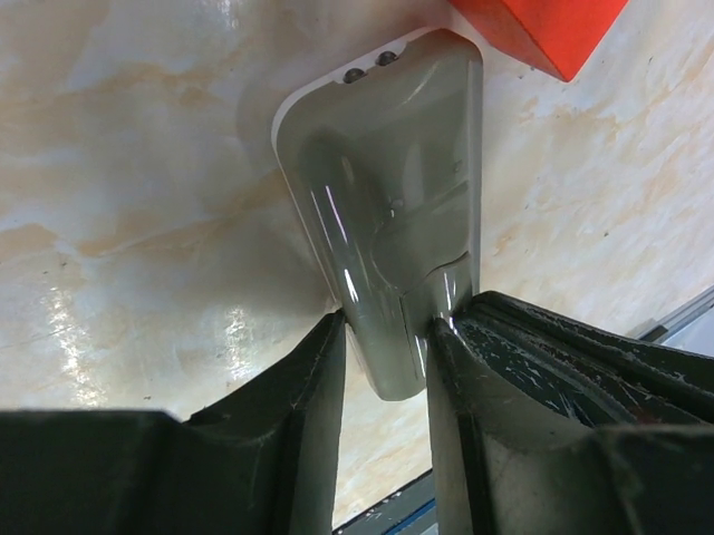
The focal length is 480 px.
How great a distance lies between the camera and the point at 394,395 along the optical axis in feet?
0.588

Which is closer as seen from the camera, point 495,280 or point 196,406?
point 196,406

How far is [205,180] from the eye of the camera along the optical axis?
0.102 m

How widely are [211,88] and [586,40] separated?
0.261 ft

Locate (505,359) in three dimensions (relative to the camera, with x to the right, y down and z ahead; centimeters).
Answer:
(4.3, 2.6, 13.6)

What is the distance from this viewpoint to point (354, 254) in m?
0.114

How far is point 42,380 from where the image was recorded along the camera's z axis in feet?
0.360

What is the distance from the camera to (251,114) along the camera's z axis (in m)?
0.098

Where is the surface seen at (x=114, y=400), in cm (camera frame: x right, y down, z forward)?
(-6.2, 3.4, 12.6)

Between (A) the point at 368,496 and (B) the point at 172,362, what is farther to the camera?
(A) the point at 368,496

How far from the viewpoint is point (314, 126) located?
0.090 metres

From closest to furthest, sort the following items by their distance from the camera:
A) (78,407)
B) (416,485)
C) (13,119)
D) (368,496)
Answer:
(13,119) < (78,407) < (368,496) < (416,485)

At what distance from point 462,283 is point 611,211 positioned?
0.478ft

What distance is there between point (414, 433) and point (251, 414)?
214 mm

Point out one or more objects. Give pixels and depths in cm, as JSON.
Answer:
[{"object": "grey remote control", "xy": [393, 212], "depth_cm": 10.7}]

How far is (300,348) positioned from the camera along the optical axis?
0.373ft

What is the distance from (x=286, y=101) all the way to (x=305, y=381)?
5.6cm

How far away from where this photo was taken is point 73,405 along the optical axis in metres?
0.119
